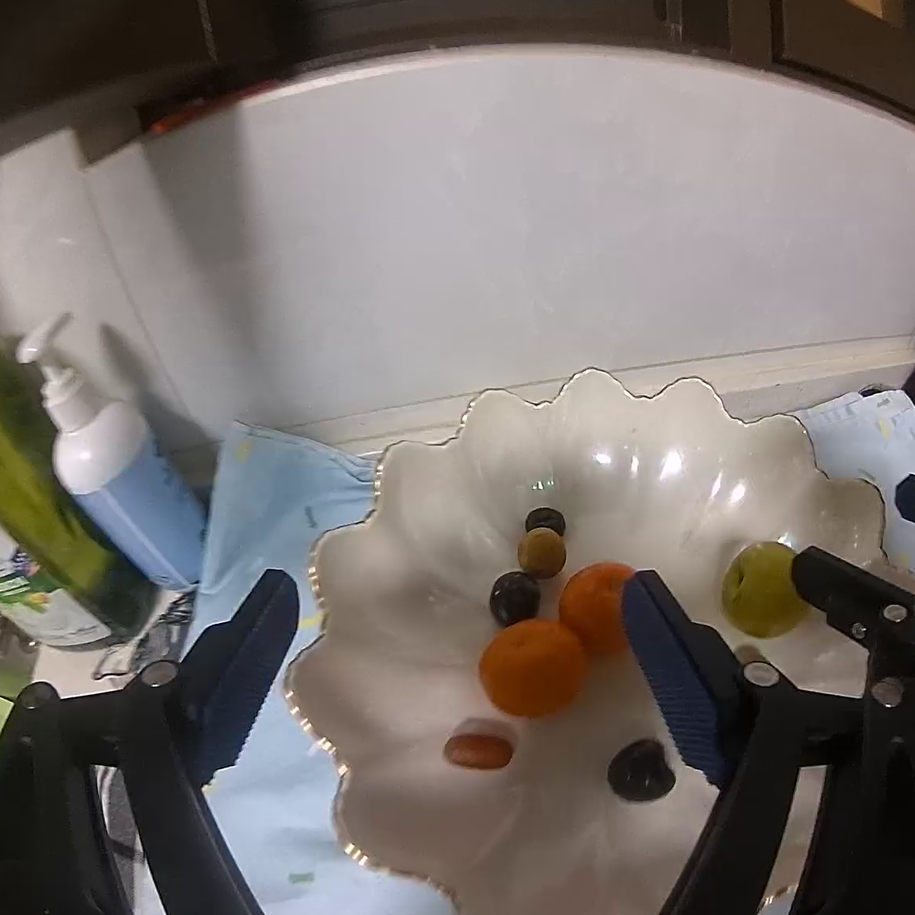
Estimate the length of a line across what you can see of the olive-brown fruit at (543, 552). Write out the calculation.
True span ~ 2.6 cm
Edge pixels: (520, 541), (564, 563)
Apparent span = sqrt((564 - 520)**2 + (563 - 541)**2) = 49 px
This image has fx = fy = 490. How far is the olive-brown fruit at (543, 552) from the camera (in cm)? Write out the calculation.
Distance from the camera = focal length * true span / apparent span = 490 * 2.6 / 49 = 26.0 cm
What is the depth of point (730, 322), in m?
0.276
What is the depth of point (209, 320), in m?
0.229
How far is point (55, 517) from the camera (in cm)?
19.4
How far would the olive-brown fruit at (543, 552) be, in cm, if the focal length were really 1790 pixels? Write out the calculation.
Distance from the camera = focal length * true span / apparent span = 1790 * 2.6 / 49 = 95.0 cm
